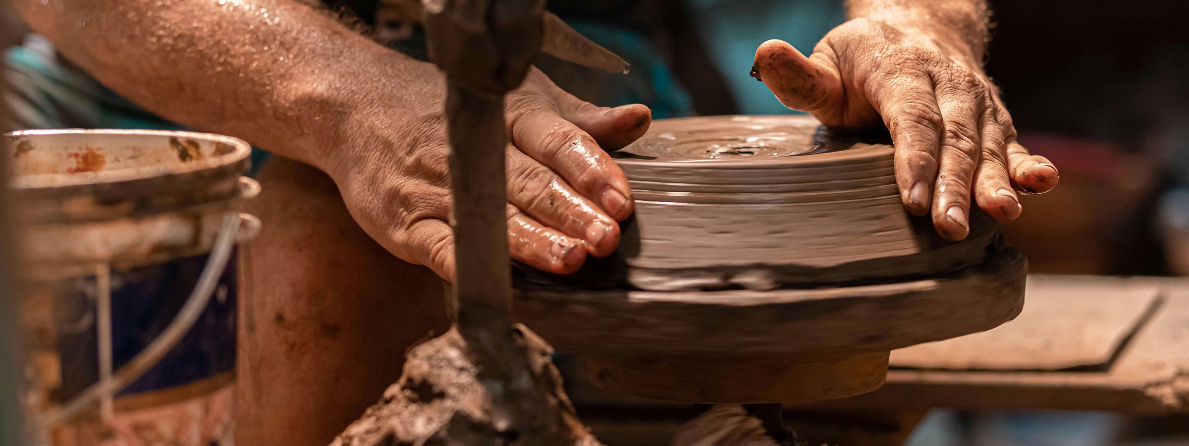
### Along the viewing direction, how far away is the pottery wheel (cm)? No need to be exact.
74 centimeters

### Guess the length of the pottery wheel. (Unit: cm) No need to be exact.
29 centimeters

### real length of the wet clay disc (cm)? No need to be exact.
27 centimeters

